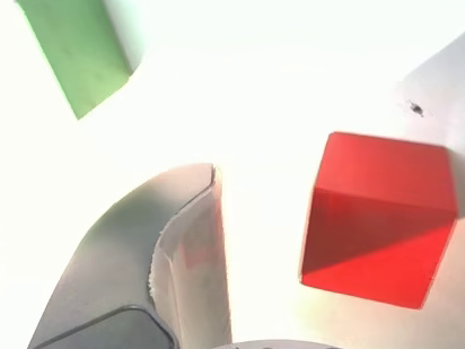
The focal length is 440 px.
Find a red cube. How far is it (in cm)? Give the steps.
Pixel: (380, 220)
Endpoints: (311, 204), (450, 232)
Apparent size = sqrt((450 - 311)^2 + (232 - 204)^2) = 142 px
Actual size ≈ 3.6 cm
Depth = focal length * actual size / apparent size = 440 * 3.6 / 142 = 11.2 cm
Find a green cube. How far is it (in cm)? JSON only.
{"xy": [77, 44], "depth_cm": 14.3}
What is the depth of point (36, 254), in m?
0.26
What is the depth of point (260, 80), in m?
0.15
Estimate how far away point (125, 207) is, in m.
0.10
